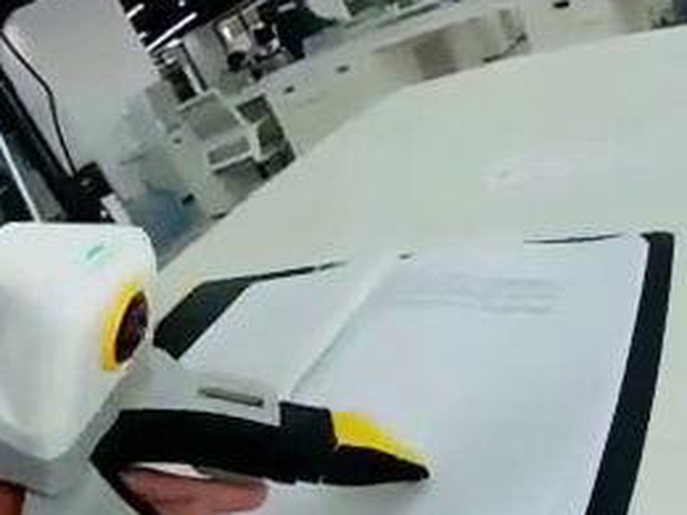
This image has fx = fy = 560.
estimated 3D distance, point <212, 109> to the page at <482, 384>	333 centimeters
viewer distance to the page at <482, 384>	26 centimeters
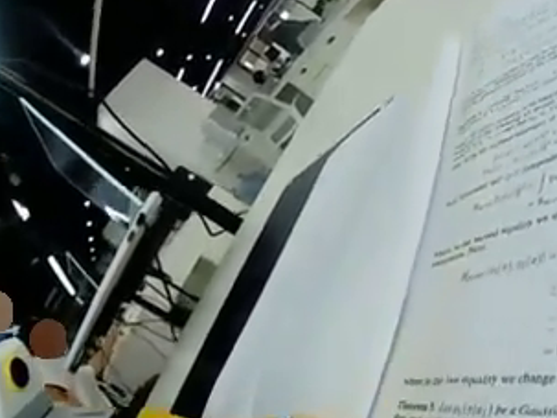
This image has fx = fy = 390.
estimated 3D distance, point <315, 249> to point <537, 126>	16 centimeters
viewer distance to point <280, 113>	320 centimeters
